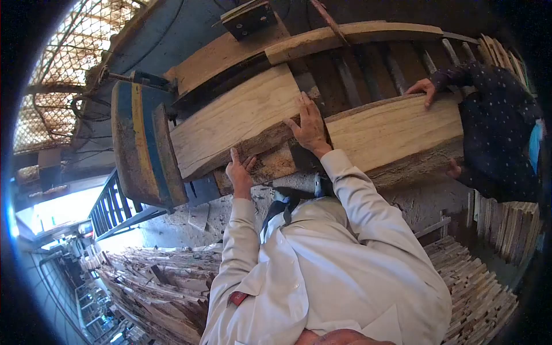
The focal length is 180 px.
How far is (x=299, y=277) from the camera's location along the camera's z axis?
266 mm

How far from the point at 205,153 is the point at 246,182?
0.650ft

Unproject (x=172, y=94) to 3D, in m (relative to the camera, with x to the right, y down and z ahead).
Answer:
(-0.476, -0.381, 0.598)

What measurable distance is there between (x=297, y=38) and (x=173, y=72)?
1.885 feet

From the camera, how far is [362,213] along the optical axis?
1.233ft

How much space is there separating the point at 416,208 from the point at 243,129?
1652mm

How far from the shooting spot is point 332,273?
0.24 m

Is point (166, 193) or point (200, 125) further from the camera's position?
point (200, 125)

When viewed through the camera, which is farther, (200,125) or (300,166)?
(300,166)

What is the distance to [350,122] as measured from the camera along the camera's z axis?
47.0cm

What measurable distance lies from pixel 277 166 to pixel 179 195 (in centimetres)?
35.0

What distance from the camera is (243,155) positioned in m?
0.58

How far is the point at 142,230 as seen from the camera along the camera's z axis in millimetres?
2353

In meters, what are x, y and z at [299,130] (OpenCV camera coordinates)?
(0.052, -0.143, 0.485)

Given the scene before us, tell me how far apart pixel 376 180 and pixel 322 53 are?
46.9cm

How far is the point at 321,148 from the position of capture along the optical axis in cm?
48.6

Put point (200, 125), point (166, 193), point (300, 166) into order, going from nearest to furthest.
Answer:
point (166, 193), point (200, 125), point (300, 166)

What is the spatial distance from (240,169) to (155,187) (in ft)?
0.96

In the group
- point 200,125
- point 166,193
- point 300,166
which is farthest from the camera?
point 300,166

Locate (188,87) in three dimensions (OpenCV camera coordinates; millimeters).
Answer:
(-393, -396, 589)

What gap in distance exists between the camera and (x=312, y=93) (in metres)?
0.51

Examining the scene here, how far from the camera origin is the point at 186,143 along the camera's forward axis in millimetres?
606
